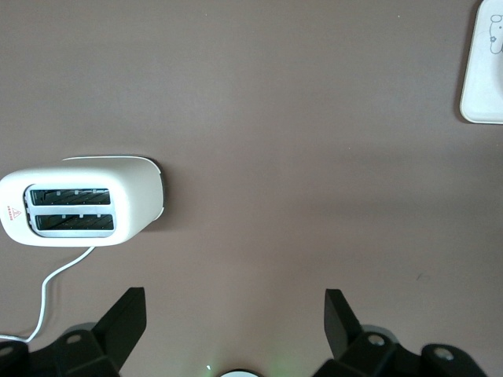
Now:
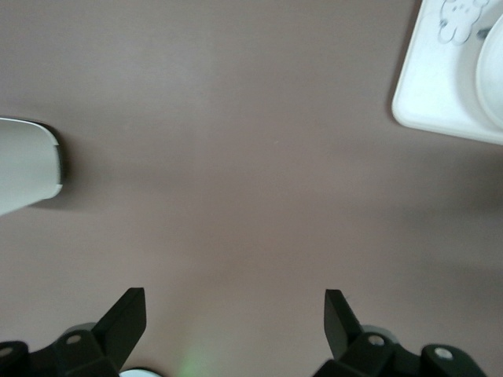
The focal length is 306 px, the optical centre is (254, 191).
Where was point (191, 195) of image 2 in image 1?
[279, 202]
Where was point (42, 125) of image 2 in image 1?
[147, 158]
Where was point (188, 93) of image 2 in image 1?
[272, 116]
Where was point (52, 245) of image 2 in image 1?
[154, 264]
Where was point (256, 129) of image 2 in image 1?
[332, 139]
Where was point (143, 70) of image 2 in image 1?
[233, 102]
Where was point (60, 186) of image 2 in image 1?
[163, 209]
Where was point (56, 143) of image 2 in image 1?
[159, 171]
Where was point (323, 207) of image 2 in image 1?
[393, 198]
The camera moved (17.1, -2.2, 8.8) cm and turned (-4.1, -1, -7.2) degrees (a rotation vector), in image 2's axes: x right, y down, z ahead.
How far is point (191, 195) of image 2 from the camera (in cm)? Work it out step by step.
Same point in image 1: (279, 202)
Lens distortion: small
Corrected for the turn = (279, 202) rotated by (4.1, 1, 7.2) degrees = (284, 184)
Disparity in x = 284 - 191 = 93 px
Pixels from centre = 284 - 254 = 30 px
Depth = (focal length * move right - pixels from centre * move ahead) / disparity = (306 * 17.1 - 30 * 8.8) / 93 = (5232.6 - 264) / 93 = 4968.6 / 93 = 53.4 cm
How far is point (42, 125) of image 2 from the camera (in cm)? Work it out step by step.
Same point in image 1: (147, 158)
Lens distortion: small
Corrected for the turn = (147, 158) rotated by (4.1, 1, 7.2) degrees = (158, 123)
Disparity in x = 158 - 42 = 116 px
Pixels from centre = 158 - 254 = -96 px
Depth = (focal length * move right - pixels from centre * move ahead) / disparity = (306 * 17.1 - (-96) * 8.8) / 116 = (5232.6 - (-844.8)) / 116 = 6077.4 / 116 = 52.4 cm
